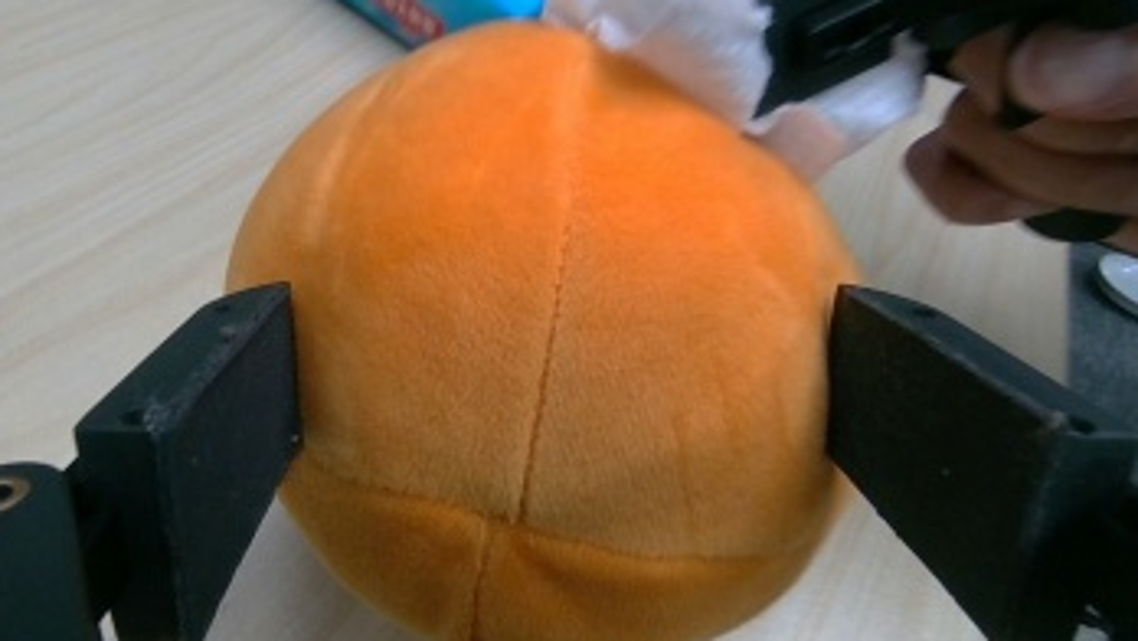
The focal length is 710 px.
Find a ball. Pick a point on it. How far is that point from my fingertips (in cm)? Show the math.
Where the fingertips would meet: at (557, 325), depth ≈ 11.4 cm
Ball: at (541, 328), depth ≈ 8.2 cm
Ahead = object depth − fingertip depth = 8.2 − 11.4 = -3.2 cm
Right of the fingertips ≈ -0.4 cm
Down from the fingertips ≈ -0.2 cm
Distance = √(ahead² + right² + down²) = √((-3.2)² + (-0.4)² + (-0.2)²) = 3.2 cm
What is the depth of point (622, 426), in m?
0.082
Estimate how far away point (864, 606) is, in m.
0.174
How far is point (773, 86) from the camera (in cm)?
11.9
